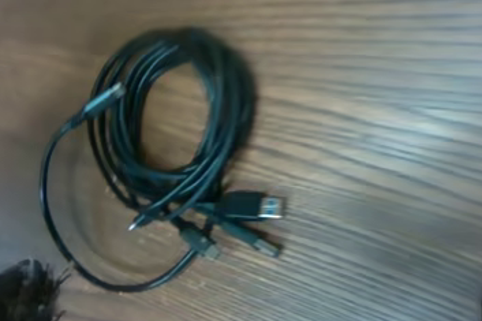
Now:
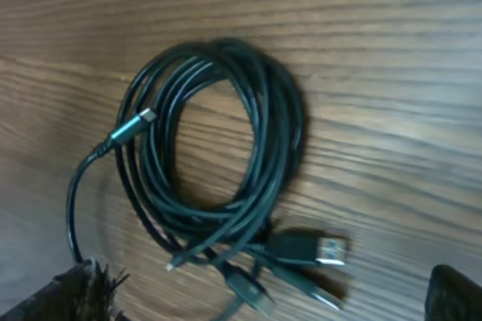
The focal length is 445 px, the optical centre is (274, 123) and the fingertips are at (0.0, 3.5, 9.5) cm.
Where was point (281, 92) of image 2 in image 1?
[235, 74]
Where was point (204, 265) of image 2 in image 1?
[161, 220]
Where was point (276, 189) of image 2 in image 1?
[224, 155]
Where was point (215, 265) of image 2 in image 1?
[170, 221]
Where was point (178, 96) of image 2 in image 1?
[145, 76]
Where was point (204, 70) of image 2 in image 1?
[169, 54]
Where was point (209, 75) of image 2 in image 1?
[173, 59]
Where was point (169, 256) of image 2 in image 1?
[131, 215]
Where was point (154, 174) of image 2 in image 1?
[122, 143]
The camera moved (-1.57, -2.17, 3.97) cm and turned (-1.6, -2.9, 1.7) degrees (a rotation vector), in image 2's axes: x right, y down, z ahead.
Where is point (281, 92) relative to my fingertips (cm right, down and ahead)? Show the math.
Match in image 1: (235, 74)
Lens distortion: small
With the camera's turn undone = (235, 74) rotated by (1.6, 2.9, -1.7) degrees = (256, 62)
Shift in y = 62 - 92 = -30 px
Pixels from centre = 62 - 123 = -61 px
Depth = (focal length × move down - pixels from centre × move ahead) / shift = (445 × (-2.17) - (-61) × 3.97) / (-30) = (-965.65 - (-242.17)) / (-30) = -723.48 / (-30) = 24.1 cm
Right of the camera = (x - centre x) × depth / focal length = (281 - 274) × 24.1 / 445 = 0.4 cm
Down from the camera = (y - centre y) × depth / focal length = (92 - 123) × 24.1 / 445 = -1.7 cm
Offset = (right, down, depth) - fingertips = (0.4, -1.7, 24.1) - (0.0, 3.5, 9.5) = (0.4, -5.2, 14.6) cm
Between the fingers? no
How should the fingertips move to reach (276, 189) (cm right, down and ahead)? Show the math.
Match in image 1: (224, 155)
Lens distortion: small
With the camera's turn undone = (224, 155) rotated by (1.6, 2.9, -1.7) degrees = (248, 144)
Shift in y = 144 - 189 = -45 px
Pixels from centre = 144 - 123 = 21 px
Depth = (focal length × move down - pixels from centre × move ahead) / shift = (445 × (-2.17) - 21 × 3.97) / (-45) = (-965.65 - 83.37) / (-45) = -1049.02 / (-45) = 23.3 cm
Right of the camera = (x - centre x) × depth / focal length = (276 - 274) × 23.3 / 445 = 0.1 cm
Down from the camera = (y - centre y) × depth / focal length = (189 - 123) × 23.3 / 445 = 3.5 cm
Offset = (right, down, depth) - fingertips = (0.1, 3.5, 23.3) - (0.0, 3.5, 9.5) = (0.1, 0.0, 13.8) cm
Between the fingers? no
